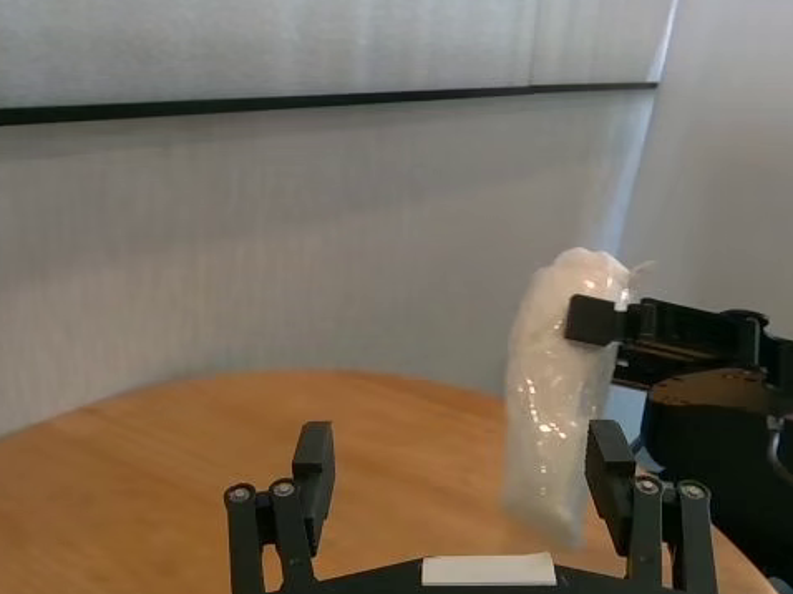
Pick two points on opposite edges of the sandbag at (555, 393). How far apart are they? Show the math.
True size ≈ 4.1 cm
Opposite edges: (507, 384), (605, 403)
Size in the image = √((605 - 507)² + (403 - 384)²) = 100 px
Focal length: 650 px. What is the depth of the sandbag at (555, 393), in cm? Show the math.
Distance from the camera = focal length · true size / size in the image = 650 · 4.1 / 100 = 26.6 cm
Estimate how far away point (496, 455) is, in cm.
51.6
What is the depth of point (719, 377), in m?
0.28
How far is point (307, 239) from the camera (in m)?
0.68
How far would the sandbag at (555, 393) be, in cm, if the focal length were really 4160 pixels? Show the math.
Distance from the camera = focal length · true size / size in the image = 4160 · 4.1 / 100 = 170.6 cm
